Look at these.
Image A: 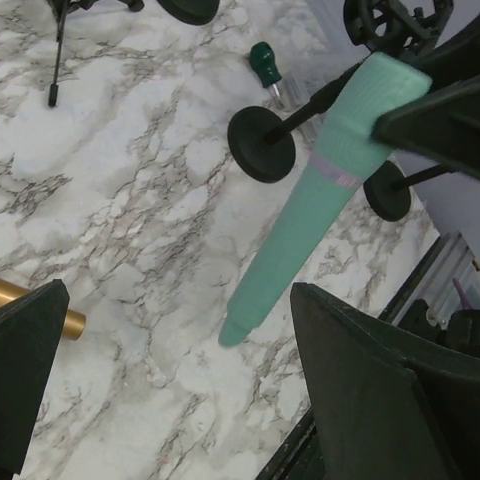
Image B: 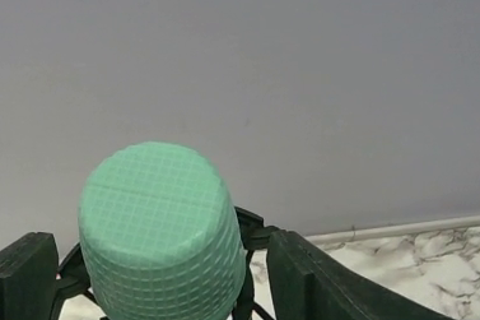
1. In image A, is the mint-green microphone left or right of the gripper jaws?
Right.
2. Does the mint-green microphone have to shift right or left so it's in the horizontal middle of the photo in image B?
Right.
